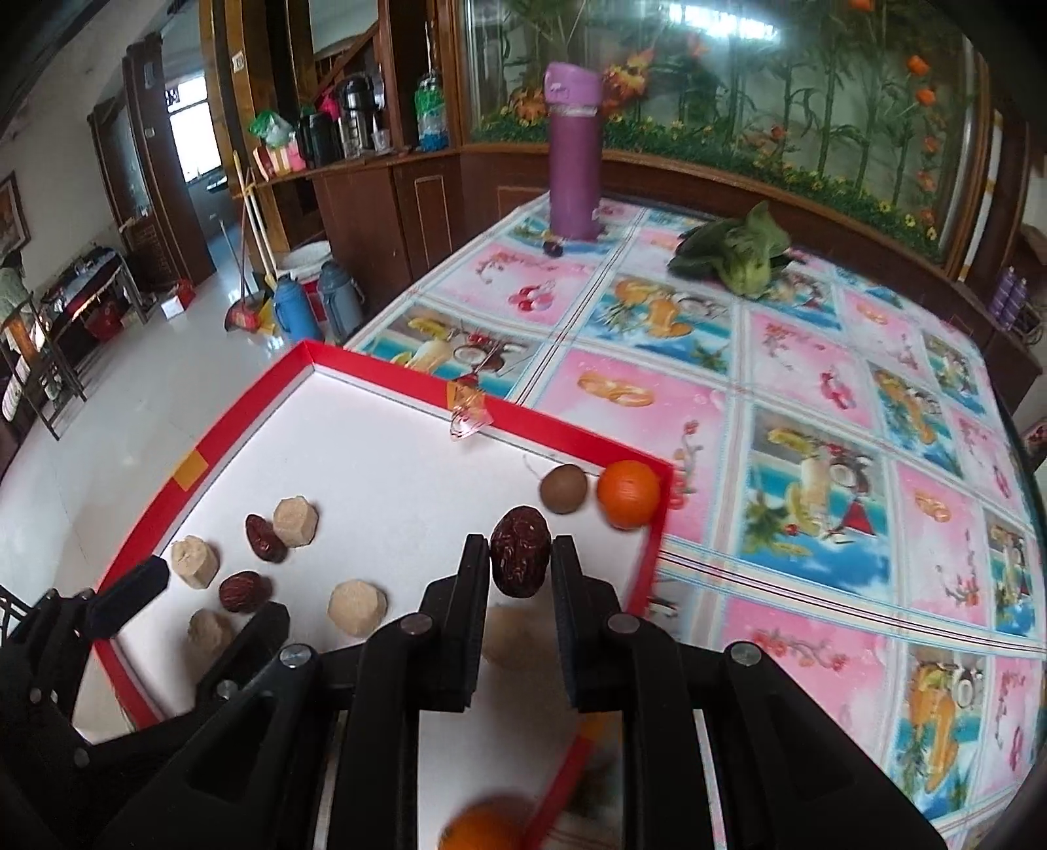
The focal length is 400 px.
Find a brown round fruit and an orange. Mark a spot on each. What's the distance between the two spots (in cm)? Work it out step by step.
Brown round fruit: at (565, 488), depth ≈ 19.6 cm
Orange: at (627, 488), depth ≈ 18.5 cm
Gap in the image plane ≈ 2.9 cm
Depth gap = 19.6 - 18.5 = 1.1 cm
Total distance = √(gap in the image plane² + depth gap²) = √(2.9² + 1.1²) = 3.1 cm
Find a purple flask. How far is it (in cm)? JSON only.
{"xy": [568, 119], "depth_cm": 33.0}
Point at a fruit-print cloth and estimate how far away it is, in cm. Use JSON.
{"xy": [849, 526], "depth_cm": 19.1}
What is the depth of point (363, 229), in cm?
131.5
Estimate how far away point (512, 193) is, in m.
1.182
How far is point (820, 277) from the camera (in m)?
0.392
